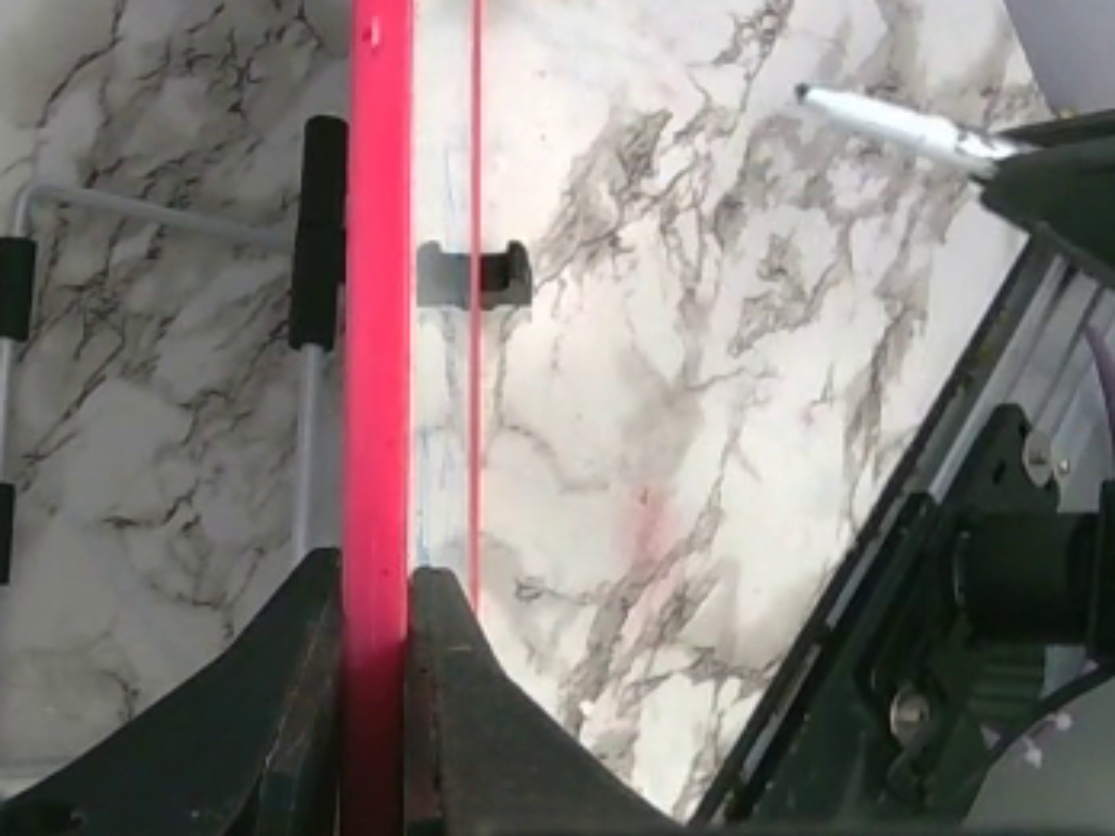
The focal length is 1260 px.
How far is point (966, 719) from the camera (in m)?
0.600
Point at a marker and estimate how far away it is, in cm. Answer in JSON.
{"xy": [975, 152], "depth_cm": 28.5}
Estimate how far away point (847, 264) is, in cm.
57.5
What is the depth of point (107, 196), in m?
0.343
